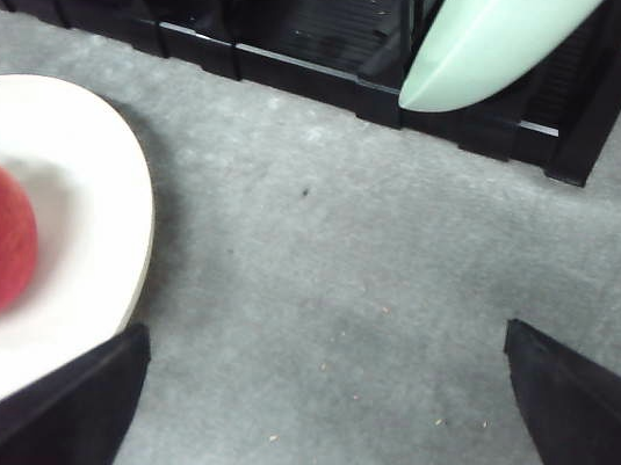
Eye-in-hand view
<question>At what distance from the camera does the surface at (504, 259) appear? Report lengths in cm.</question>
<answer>21</answer>
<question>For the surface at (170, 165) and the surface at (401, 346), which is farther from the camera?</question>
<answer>surface at (170, 165)</answer>
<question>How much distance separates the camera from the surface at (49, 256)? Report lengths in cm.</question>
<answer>26</answer>
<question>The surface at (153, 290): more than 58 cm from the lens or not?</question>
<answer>No</answer>
